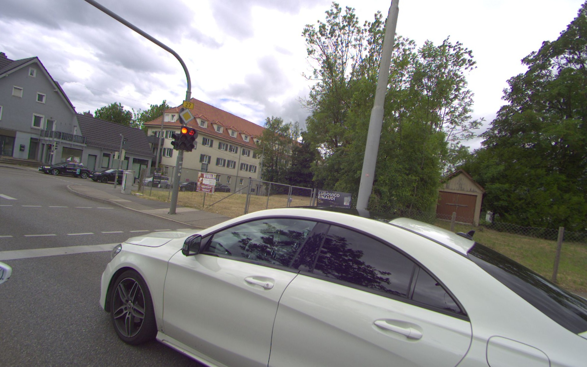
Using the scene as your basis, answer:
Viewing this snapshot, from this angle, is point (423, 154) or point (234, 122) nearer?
point (423, 154)

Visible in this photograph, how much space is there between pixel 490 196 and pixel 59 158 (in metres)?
42.7

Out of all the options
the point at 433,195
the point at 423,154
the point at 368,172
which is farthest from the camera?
the point at 433,195

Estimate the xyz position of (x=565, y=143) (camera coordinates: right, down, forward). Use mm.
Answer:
(17397, -2993, 19374)

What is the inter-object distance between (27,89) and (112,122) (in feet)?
30.3

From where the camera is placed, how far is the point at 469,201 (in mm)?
21438

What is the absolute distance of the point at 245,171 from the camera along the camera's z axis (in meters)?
62.5

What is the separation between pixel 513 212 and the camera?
2009 cm

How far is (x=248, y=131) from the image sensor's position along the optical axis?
215ft

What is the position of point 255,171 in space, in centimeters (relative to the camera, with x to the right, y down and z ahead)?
(-855, -427, 6503)

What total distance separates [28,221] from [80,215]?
5.86ft

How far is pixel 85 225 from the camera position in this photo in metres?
7.57

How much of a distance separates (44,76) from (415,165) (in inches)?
1711

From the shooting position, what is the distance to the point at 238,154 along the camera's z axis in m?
59.8

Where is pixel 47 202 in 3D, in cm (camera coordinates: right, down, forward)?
(-859, 38, 1049)

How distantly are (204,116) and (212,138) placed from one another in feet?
12.3

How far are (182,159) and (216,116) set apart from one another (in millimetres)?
13251

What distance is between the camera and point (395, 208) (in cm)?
1018

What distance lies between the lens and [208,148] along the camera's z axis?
53080mm

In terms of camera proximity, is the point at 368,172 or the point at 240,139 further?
the point at 240,139

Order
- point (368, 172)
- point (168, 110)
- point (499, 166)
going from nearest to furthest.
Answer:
point (368, 172), point (499, 166), point (168, 110)

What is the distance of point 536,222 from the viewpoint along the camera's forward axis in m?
19.2

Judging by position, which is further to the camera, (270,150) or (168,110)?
(168,110)
